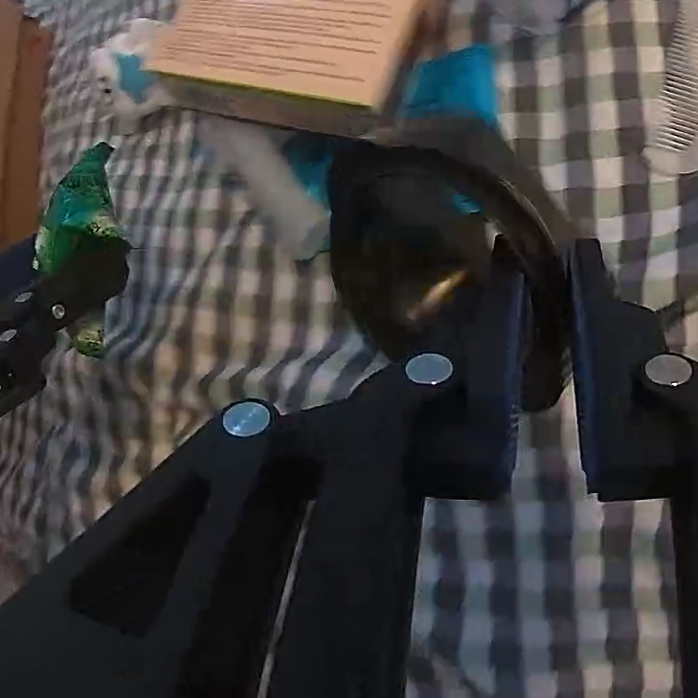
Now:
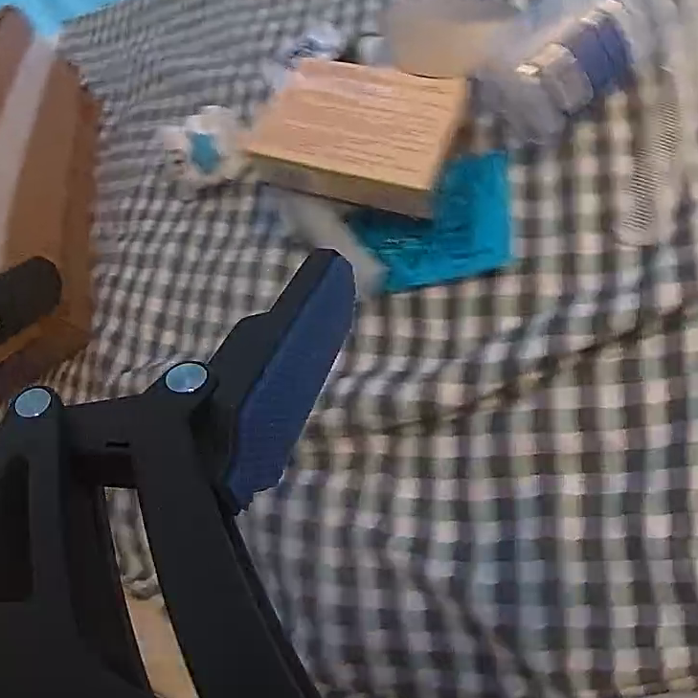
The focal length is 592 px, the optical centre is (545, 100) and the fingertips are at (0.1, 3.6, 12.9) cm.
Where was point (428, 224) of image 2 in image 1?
[386, 150]
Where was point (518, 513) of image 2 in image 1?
[519, 553]
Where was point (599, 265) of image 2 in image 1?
[625, 204]
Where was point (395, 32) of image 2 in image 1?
out of view
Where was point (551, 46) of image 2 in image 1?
out of view
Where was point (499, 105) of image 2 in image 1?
out of view
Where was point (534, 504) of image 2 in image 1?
[540, 542]
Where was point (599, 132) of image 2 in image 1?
[617, 15]
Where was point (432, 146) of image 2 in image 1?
[381, 42]
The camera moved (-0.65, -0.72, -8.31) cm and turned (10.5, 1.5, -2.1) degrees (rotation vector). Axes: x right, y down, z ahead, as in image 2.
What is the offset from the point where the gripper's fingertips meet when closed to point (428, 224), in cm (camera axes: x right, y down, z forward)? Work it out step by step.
In image 1: (386, 150)
Lens distortion: small
With the camera's turn undone = (386, 150) rotated by (-10.5, -1.5, 2.1) degrees = (360, 257)
Parallax in x = 360 − 428 = -68 px
Pixels from centre = 360 − 545 = -185 px
Depth = (focal length × move right − pixels from centre × move ahead) / parallax = (592 × (-0.65) − (-185) × (-8.31)) / (-68) = (-384.8 − 1537.35) / (-68) = -1922.15 / (-68) = 28.3 cm
Right of the camera ≈ -5.7 cm
Down from the camera ≈ 6.1 cm
From the fingertips = (right, down, depth) − fingertips = (-5.7, 6.1, 28.3) − (0.1, 3.6, 12.9) = (-5.8, 2.5, 15.4) cm
Between the fingers? no
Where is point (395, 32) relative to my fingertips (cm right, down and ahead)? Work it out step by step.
In image 1: out of view, so can't triangulate
Depth ≈ 31.7 cm
Right of the camera ≈ -8.2 cm
Down from the camera ≈ -3.8 cm
From the fingertips = (right, down, depth) − fingertips = (-8.2, -3.8, 31.7) − (0.1, 3.6, 12.9) = (-8.3, -7.4, 18.8) cm
Between the fingers? no
